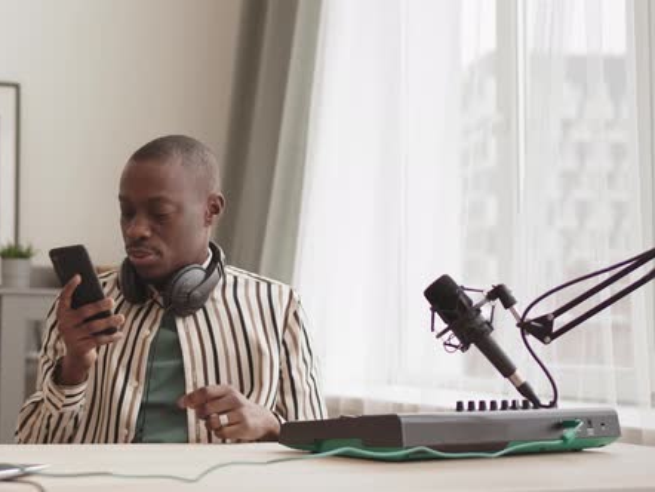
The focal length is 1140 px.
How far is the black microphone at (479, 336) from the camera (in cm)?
132.3
